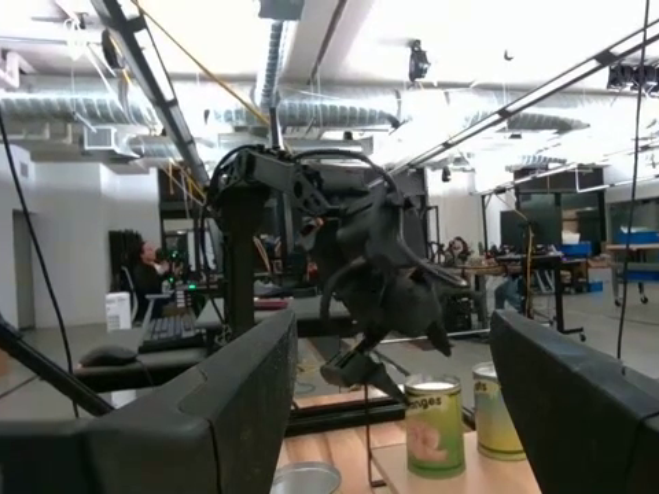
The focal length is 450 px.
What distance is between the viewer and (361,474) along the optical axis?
59.0 cm

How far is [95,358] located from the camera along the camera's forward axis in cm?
101.6

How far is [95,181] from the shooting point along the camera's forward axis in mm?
5349

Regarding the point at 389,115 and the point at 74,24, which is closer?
the point at 74,24

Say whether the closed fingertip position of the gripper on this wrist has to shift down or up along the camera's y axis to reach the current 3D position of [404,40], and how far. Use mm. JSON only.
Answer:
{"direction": "up", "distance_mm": 1784}

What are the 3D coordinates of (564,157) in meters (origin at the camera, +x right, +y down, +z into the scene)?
(2.771, -1.058, 5.055)

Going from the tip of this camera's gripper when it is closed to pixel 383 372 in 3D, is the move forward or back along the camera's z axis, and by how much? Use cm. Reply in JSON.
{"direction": "forward", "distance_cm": 36.2}

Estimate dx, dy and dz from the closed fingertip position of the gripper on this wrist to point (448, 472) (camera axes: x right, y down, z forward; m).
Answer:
(0.115, 0.232, 0.375)

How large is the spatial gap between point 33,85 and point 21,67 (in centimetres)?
15.6

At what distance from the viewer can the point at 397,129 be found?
5001 mm

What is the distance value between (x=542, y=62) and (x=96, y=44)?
3.859m

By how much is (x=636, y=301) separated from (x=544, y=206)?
5.884ft

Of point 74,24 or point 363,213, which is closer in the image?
point 363,213

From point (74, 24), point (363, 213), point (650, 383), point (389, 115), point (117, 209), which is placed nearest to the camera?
point (650, 383)

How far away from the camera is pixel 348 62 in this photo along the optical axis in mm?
4137

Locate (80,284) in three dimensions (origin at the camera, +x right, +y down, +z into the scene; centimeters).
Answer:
(-282.6, 43.1, 523.0)

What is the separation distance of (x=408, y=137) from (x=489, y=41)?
150.9 centimetres

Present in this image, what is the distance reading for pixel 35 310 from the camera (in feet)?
17.147

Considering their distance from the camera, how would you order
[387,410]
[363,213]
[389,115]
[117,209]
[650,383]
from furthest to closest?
[117,209]
[389,115]
[387,410]
[363,213]
[650,383]

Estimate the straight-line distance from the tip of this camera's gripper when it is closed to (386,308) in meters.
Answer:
0.343

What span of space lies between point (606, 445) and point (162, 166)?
18.712 ft

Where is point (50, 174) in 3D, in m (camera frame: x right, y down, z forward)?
(-3.235, -0.838, 5.360)

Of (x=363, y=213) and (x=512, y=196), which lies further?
(x=512, y=196)

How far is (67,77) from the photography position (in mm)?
4091

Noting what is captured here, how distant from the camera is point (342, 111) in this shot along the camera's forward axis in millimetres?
4577

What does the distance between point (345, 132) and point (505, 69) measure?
187.2cm

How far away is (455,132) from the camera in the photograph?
4.909 m
